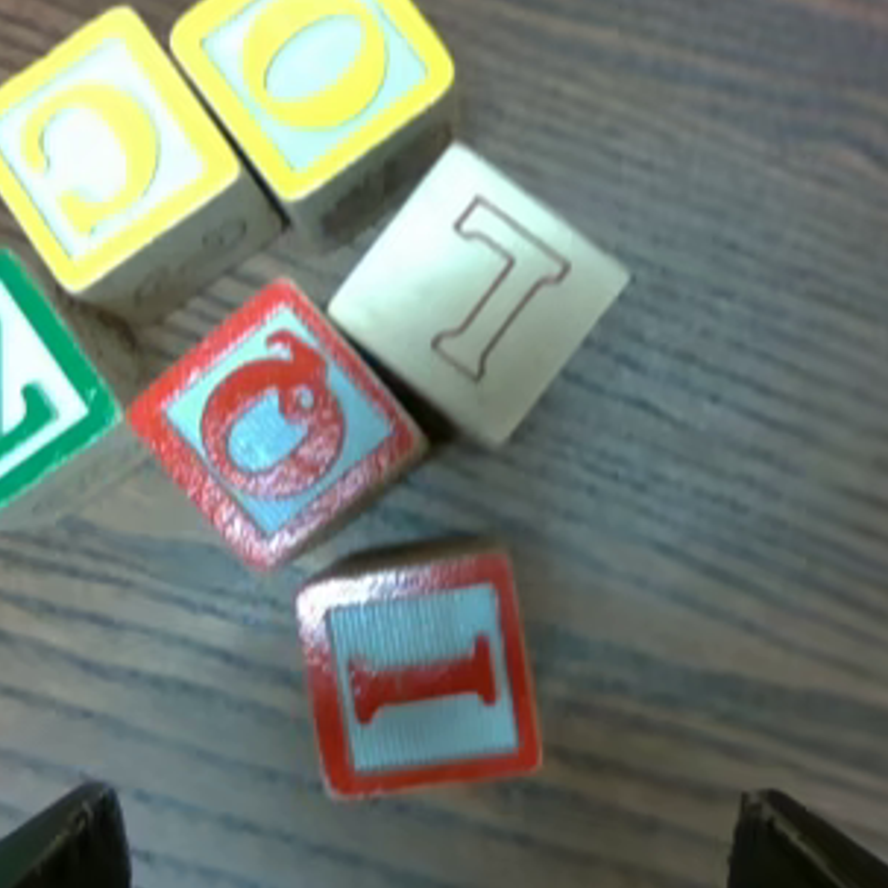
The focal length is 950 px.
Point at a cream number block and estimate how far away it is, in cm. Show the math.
Position in the image: (479, 291)
Edges: (388, 230), (563, 364)
Apparent span = sqrt((563 - 388)**2 + (364 - 230)**2) = 220 px
Actual span ~ 2.9 cm
Distance from the camera = focal length * actual span / apparent span = 950 * 2.9 / 220 = 12.5 cm
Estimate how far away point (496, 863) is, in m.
0.157
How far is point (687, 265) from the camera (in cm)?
15.5
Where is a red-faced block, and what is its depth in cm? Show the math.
Position in the image: (276, 432)
Edges: (203, 344), (348, 513)
Apparent span = sqrt((348 - 203)**2 + (513 - 344)**2) = 223 px
Actual span ~ 3.0 cm
Distance from the camera = focal length * actual span / apparent span = 950 * 3.0 / 223 = 12.8 cm
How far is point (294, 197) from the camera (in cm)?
12.8
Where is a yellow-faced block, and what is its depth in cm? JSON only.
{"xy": [309, 51], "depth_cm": 12.7}
